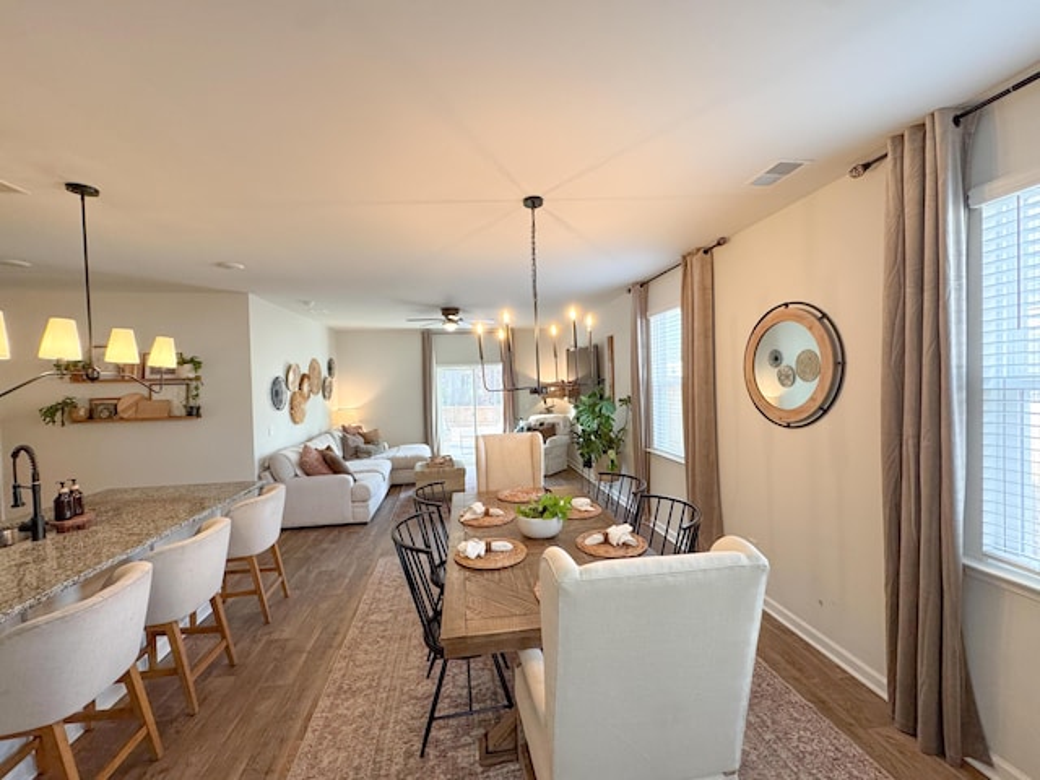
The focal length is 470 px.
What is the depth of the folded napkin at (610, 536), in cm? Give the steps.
Edges: (583, 541), (635, 538)
Real size ≈ 25.4 cm
Size in the image = √((635 - 583)² + (541 - 538)²) = 52 px
Depth = focal length × real size / size in the image = 470 × 25.4 / 52 = 229.6 cm
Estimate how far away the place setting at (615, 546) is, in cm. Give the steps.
Edges: (576, 546), (645, 539)
Real size ≈ 33.4 cm
Size in the image = √((645 - 576)² + (546 - 539)²) = 69 px
Depth = focal length × real size / size in the image = 470 × 33.4 / 69 = 227.5 cm
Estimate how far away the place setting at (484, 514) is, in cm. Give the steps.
Edges: (463, 510), (512, 521)
Real size ≈ 29.8 cm
Size in the image = √((512 - 463)² + (521 - 510)²) = 50 px
Depth = focal length × real size / size in the image = 470 × 29.8 / 50 = 280.1 cm
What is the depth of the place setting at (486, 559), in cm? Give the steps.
Edges: (451, 555), (526, 554)
Real size ≈ 34.5 cm
Size in the image = √((526 - 451)² + (555 - 554)²) = 75 px
Depth = focal length × real size / size in the image = 470 × 34.5 / 75 = 216.2 cm
